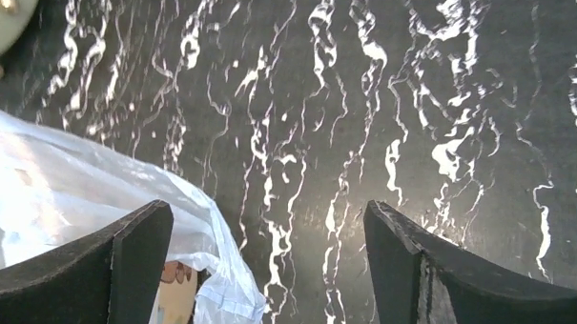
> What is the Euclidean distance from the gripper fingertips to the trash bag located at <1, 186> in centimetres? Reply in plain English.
The straight-line distance between the gripper tips and the trash bag located at <1, 186> is 15.0 cm.
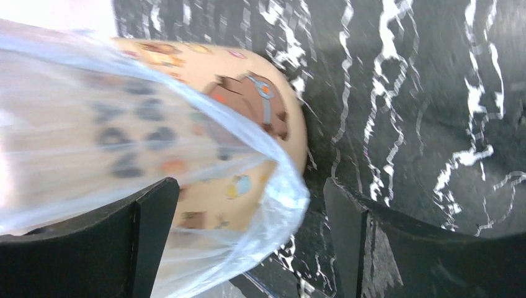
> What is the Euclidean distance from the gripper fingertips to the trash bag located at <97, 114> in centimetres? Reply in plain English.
The straight-line distance between the gripper tips and the trash bag located at <97, 114> is 9.2 cm.
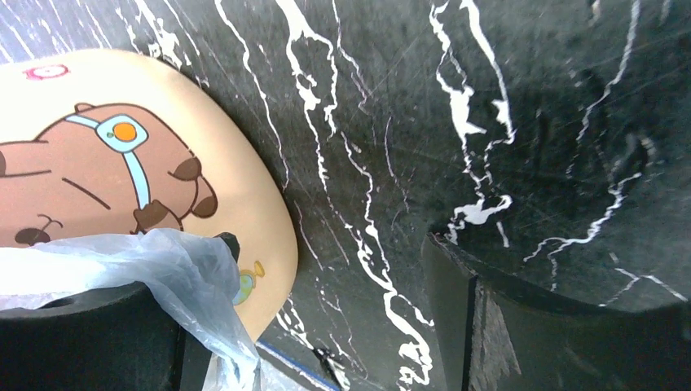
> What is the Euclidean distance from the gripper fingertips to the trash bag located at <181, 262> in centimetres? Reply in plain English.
The straight-line distance between the gripper tips and the trash bag is 6.1 cm.
